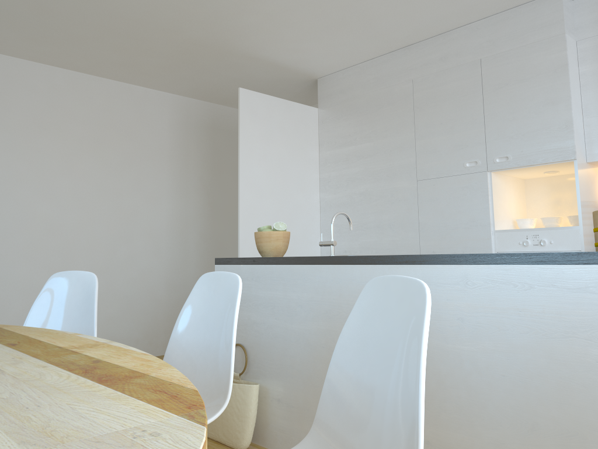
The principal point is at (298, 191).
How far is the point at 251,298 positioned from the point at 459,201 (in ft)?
6.30

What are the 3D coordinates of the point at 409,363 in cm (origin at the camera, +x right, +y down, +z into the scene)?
(22, 35, 105)

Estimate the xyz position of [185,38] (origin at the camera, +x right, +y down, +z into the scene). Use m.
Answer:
(-0.91, -1.23, 4.16)

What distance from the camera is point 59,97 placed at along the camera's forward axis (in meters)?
4.71

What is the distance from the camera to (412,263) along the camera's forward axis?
80.8 inches

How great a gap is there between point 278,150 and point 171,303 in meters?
1.97

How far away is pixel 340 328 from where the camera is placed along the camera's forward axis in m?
2.30

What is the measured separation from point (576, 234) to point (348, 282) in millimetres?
1868

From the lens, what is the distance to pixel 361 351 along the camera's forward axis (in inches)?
48.5

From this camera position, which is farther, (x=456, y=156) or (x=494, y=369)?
(x=456, y=156)

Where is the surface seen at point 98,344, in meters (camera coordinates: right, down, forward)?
(-0.52, 0.40, 1.35)

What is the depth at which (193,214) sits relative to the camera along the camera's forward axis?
18.2ft

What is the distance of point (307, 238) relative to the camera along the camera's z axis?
481 cm

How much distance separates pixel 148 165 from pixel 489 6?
3.45 m

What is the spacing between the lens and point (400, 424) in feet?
3.36

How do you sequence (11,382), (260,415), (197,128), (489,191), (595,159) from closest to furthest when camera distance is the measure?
(11,382) → (260,415) → (595,159) → (489,191) → (197,128)

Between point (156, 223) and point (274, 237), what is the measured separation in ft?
9.00

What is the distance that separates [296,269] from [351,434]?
1377 mm

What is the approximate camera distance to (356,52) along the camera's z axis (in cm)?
448

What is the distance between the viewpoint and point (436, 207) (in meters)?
4.04

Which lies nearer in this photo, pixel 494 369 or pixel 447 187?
pixel 494 369

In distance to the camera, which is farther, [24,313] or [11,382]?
[24,313]

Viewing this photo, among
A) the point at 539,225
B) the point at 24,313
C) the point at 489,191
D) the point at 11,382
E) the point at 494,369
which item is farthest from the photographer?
the point at 24,313
